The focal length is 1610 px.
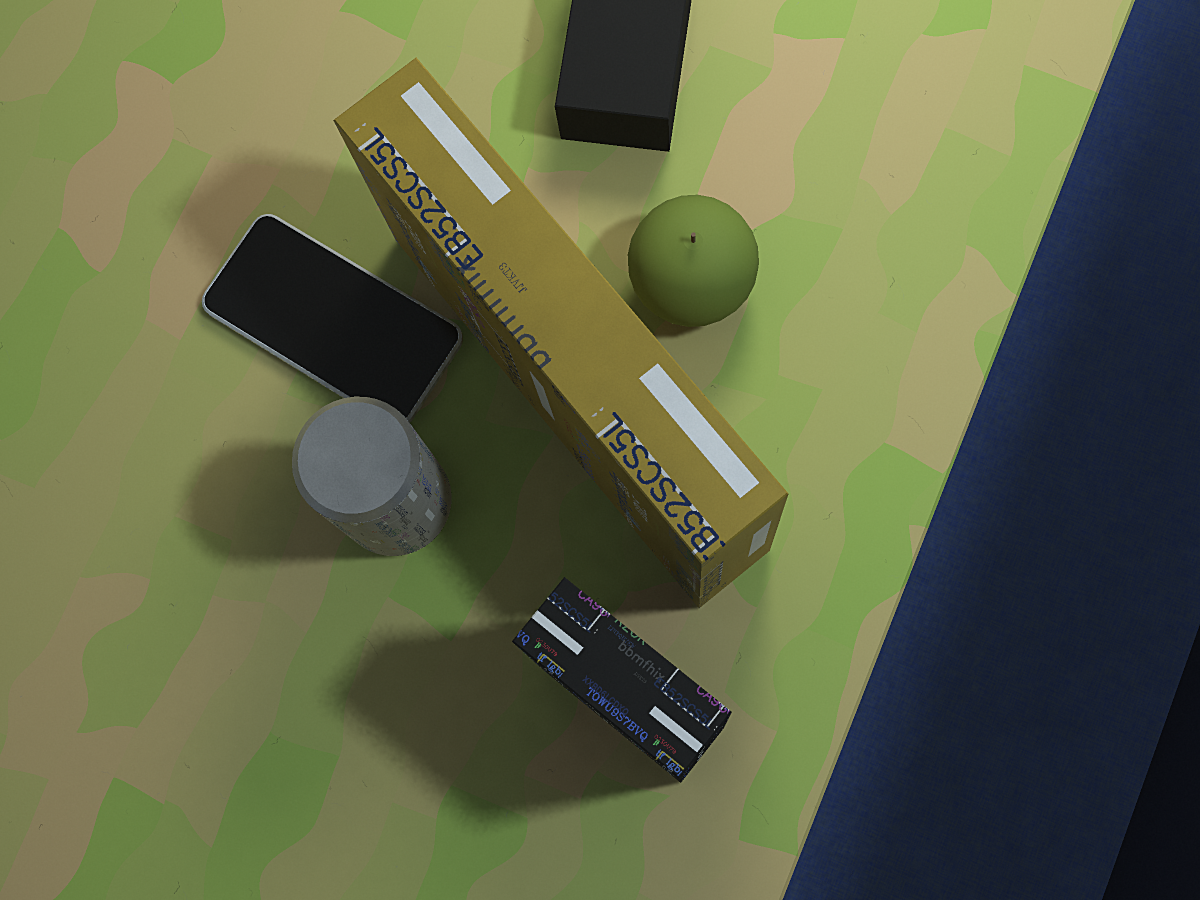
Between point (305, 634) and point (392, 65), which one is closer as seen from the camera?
point (305, 634)

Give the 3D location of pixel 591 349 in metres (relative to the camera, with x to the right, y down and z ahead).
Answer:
(-0.004, -0.048, 0.768)

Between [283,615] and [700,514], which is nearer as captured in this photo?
[700,514]

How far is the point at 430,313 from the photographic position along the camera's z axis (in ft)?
3.129

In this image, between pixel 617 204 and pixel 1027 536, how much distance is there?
906 mm

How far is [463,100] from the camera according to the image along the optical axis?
990mm

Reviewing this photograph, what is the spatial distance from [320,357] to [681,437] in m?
0.286

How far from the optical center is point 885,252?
95.6cm

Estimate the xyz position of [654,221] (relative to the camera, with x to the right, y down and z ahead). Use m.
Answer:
(0.031, -0.128, 0.903)

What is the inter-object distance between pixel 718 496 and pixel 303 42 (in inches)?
17.53

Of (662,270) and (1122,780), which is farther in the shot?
(1122,780)

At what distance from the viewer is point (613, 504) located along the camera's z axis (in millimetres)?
930

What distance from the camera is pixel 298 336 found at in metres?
0.955

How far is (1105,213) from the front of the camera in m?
1.793

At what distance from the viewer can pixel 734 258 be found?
89.4 cm

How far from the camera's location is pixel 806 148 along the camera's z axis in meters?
0.972

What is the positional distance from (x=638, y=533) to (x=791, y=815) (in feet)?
0.583
